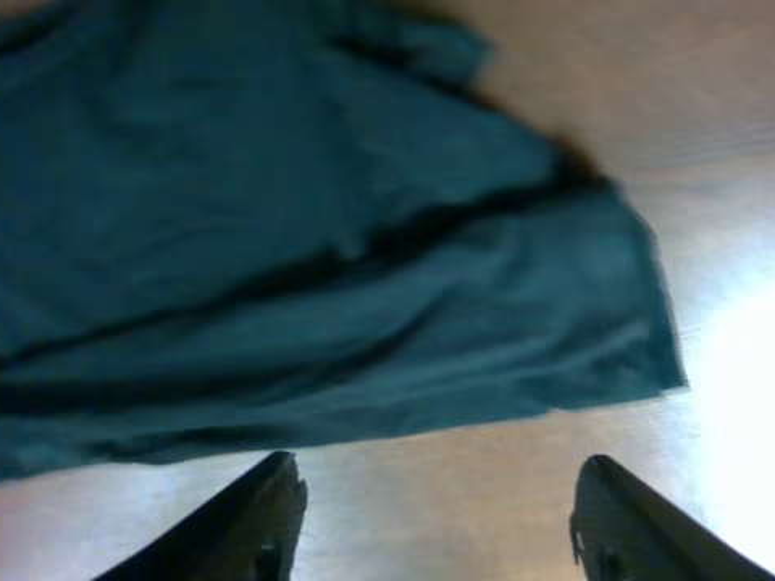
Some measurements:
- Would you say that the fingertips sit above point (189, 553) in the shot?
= yes
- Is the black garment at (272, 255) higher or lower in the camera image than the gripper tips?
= higher
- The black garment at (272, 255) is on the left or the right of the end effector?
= left
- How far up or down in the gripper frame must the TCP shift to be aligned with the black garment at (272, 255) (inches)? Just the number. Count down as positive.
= 1.5
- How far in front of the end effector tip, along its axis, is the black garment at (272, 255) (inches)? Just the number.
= 8.5
